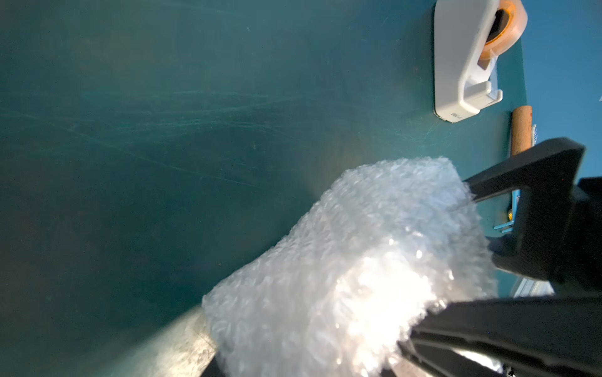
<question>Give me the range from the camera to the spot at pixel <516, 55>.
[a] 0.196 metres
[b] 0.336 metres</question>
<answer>[b] 0.336 metres</answer>
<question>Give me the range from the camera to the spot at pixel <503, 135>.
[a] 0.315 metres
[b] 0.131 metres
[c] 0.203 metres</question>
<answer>[a] 0.315 metres</answer>
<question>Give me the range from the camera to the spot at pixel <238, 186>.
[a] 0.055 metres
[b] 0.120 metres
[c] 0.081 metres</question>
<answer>[b] 0.120 metres</answer>
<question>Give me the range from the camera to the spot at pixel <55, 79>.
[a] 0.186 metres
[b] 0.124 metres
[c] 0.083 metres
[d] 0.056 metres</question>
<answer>[c] 0.083 metres</answer>
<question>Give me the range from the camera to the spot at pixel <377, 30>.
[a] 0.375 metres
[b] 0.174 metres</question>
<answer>[b] 0.174 metres</answer>
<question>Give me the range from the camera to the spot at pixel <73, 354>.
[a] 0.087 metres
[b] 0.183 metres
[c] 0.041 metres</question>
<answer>[a] 0.087 metres</answer>
